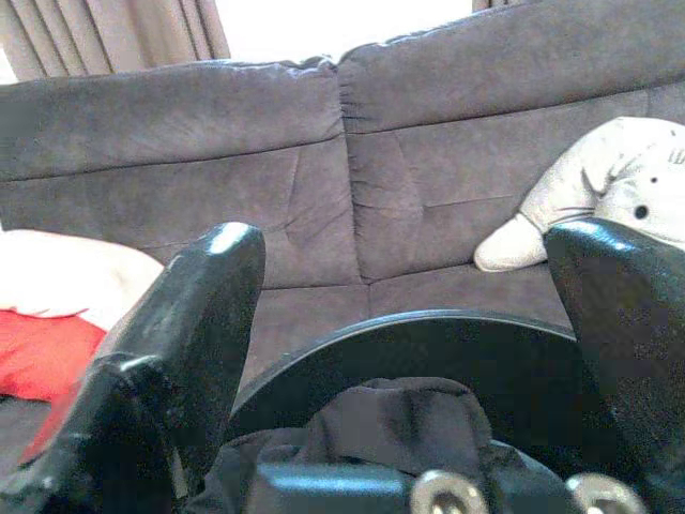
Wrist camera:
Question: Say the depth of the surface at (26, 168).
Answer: 1005 mm

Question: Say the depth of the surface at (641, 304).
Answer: 70 mm

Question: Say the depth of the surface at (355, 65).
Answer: 969 mm

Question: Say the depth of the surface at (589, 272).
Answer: 86 mm

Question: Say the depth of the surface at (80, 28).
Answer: 1131 mm

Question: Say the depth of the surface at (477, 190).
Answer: 905 mm

